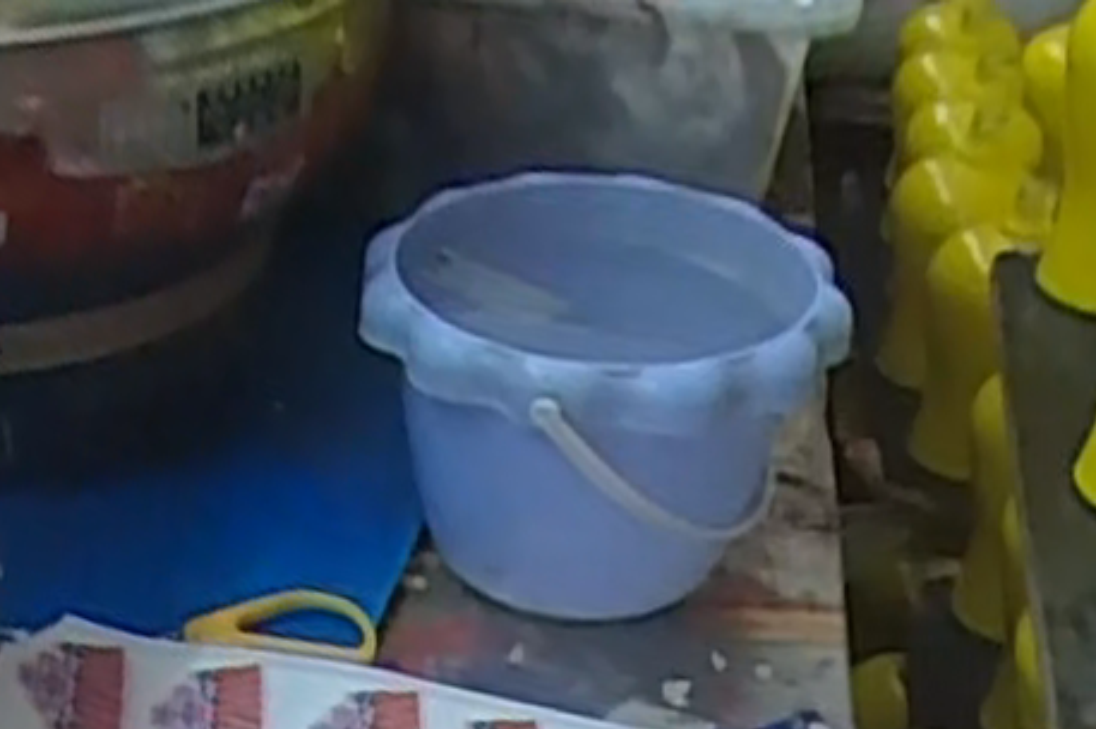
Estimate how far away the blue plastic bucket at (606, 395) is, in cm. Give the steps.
Edge pixels: (358, 327), (854, 327)
Real size ≈ 17.6 cm
Apparent size = 854 - 358 = 496 px
Focal length ≈ 1750 px
Depth = focal length * real size / apparent size = 1750 * 17.6 / 496 = 62.1 cm
